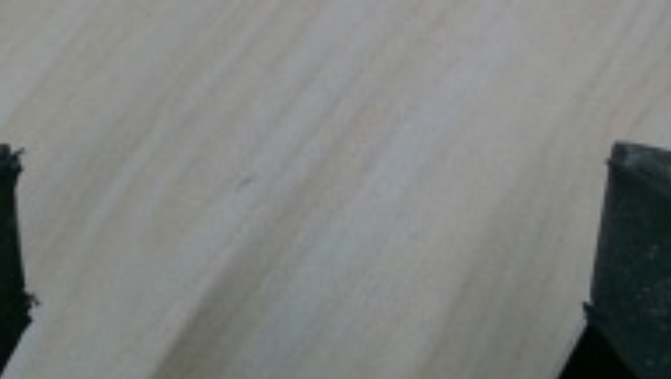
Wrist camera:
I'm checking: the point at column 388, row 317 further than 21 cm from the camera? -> No.
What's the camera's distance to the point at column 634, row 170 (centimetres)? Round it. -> That's 9 cm.
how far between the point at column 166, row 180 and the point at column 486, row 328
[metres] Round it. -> Close to 0.06 m.
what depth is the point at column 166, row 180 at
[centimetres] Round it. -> The depth is 14 cm.
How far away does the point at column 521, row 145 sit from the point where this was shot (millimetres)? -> 134 mm, roughly.
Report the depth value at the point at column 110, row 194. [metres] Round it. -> Roughly 0.14 m.
